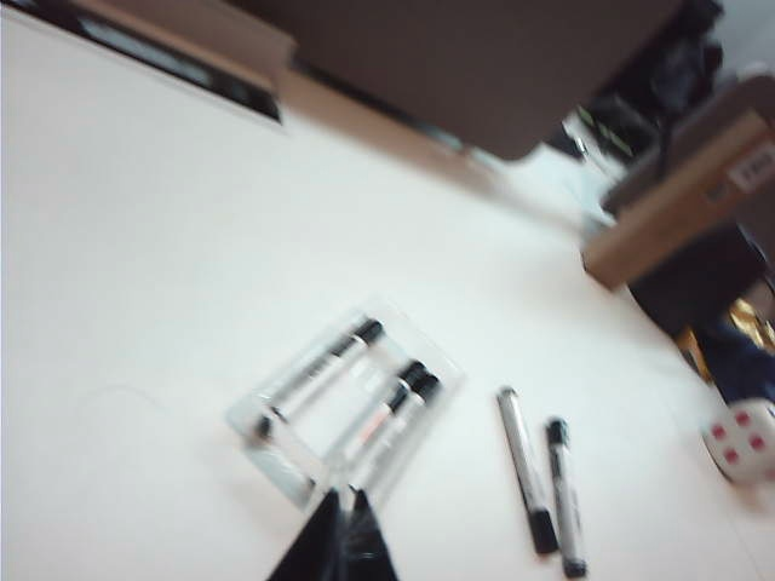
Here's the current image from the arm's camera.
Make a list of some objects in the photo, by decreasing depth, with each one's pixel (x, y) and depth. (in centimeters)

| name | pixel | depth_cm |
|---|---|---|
| white cup with red dots | [740, 441] | 65.9 |
| black and silver marker | [534, 499] | 43.1 |
| black and silver marker | [574, 564] | 41.3 |
| clear plastic tray | [360, 429] | 36.5 |
| black and silver marker | [359, 436] | 36.0 |
| black and silver marker | [294, 395] | 35.1 |
| black and silver marker | [366, 467] | 34.4 |

